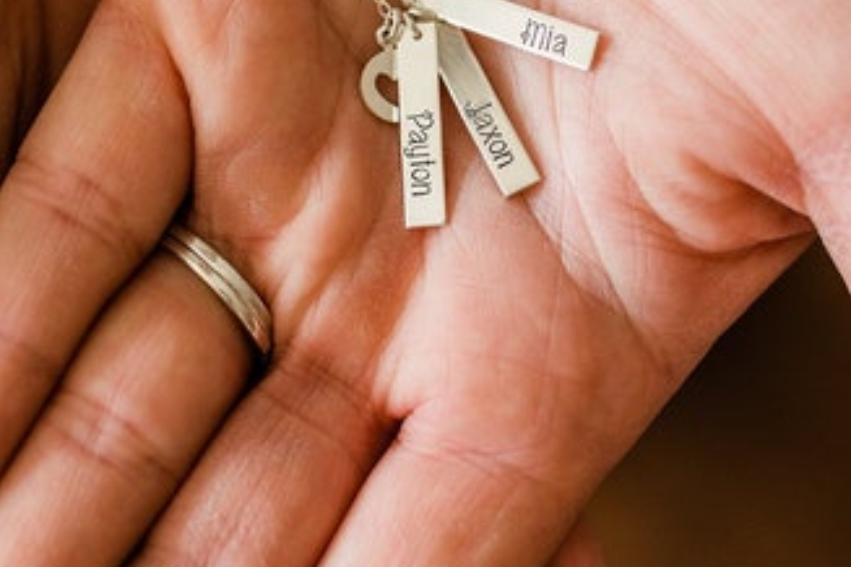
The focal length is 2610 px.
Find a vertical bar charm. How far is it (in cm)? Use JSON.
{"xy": [420, 128], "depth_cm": 31.5}
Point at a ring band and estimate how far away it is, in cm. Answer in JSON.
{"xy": [225, 284], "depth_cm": 30.6}
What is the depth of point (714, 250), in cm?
30.4
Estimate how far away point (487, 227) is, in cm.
30.9
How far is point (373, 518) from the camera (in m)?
0.29
